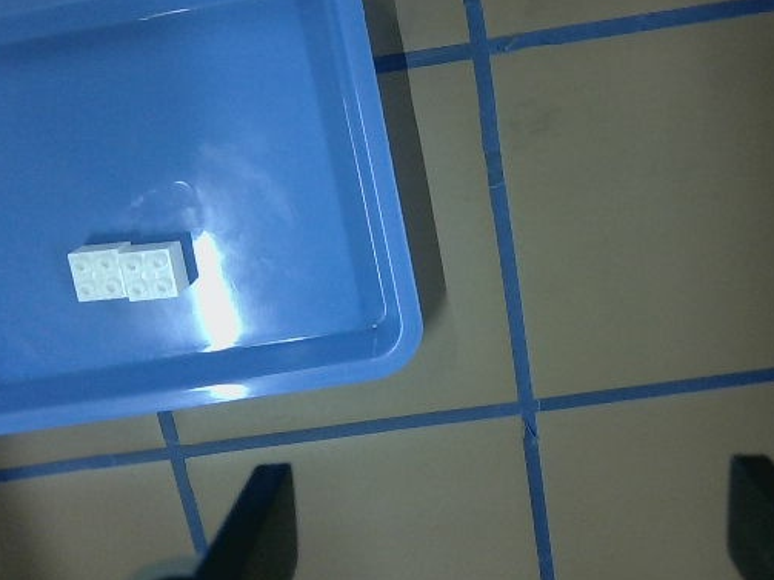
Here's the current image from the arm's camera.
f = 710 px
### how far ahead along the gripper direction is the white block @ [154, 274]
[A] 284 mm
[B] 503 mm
[A] 284 mm

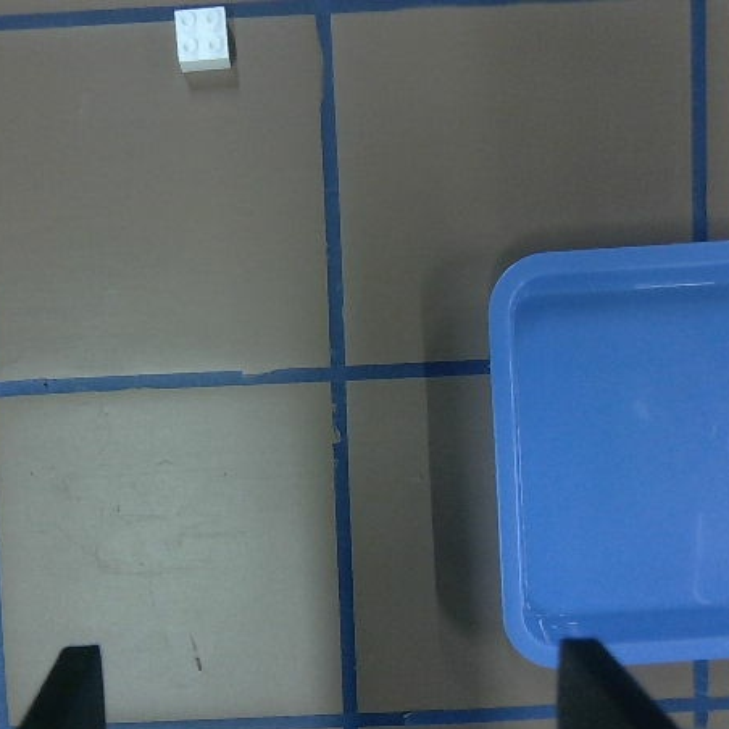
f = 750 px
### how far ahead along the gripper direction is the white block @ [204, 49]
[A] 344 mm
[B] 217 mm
[A] 344 mm

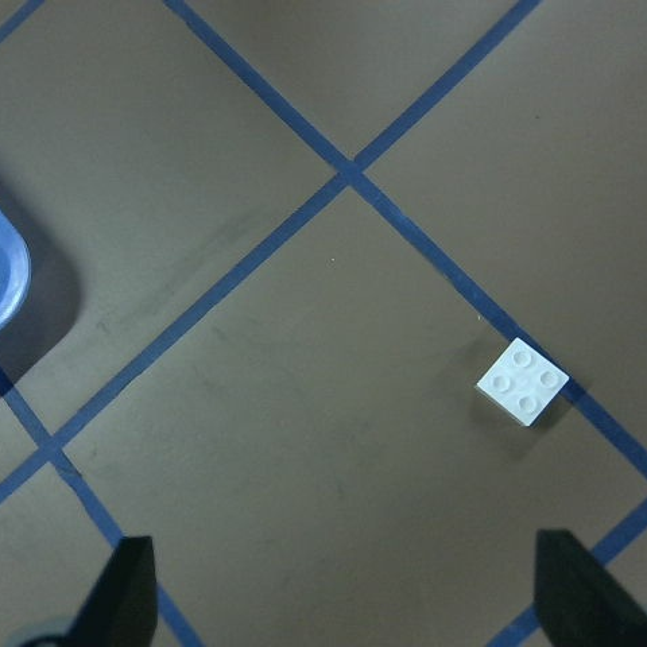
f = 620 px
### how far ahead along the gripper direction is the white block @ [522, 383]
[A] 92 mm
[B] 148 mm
[B] 148 mm

